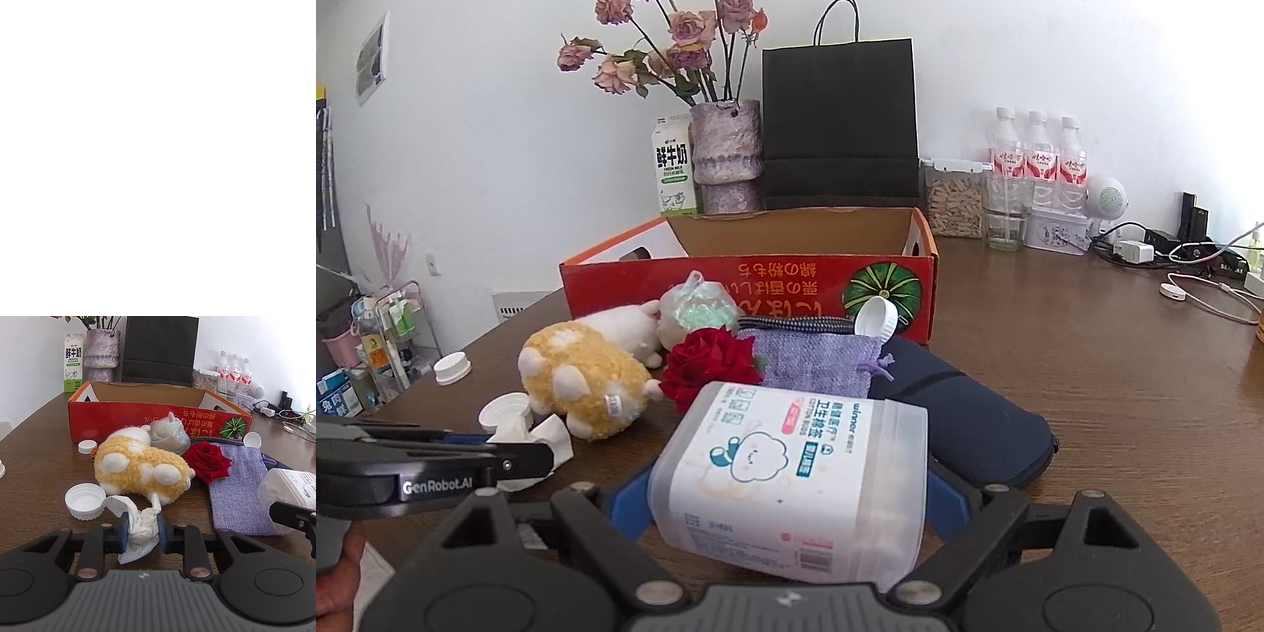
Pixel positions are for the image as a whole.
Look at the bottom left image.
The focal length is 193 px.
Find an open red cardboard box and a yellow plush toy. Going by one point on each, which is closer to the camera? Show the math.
Open red cardboard box: at (120, 420), depth ≈ 28.8 cm
Yellow plush toy: at (141, 472), depth ≈ 18.3 cm
Comparison: 18.3 < 28.8
Answer: yellow plush toy
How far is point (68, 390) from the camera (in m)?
0.64
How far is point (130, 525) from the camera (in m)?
0.13
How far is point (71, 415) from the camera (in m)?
0.27
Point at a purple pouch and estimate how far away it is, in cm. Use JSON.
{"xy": [239, 498], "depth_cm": 21.4}
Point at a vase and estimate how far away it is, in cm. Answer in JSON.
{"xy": [101, 353], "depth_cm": 56.0}
